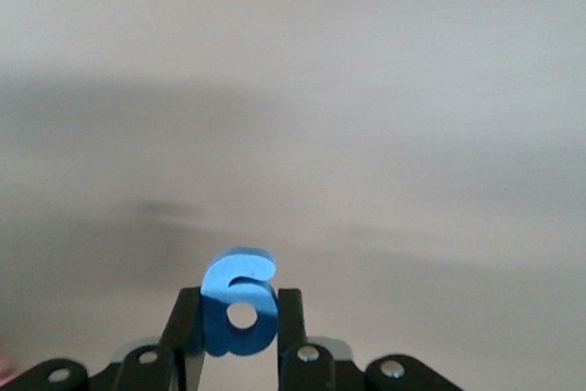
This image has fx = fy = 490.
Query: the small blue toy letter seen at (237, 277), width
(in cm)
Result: ~2.3 cm
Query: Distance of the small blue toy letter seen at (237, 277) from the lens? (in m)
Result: ~0.152 m
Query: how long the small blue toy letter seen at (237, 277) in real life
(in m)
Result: ~0.034 m
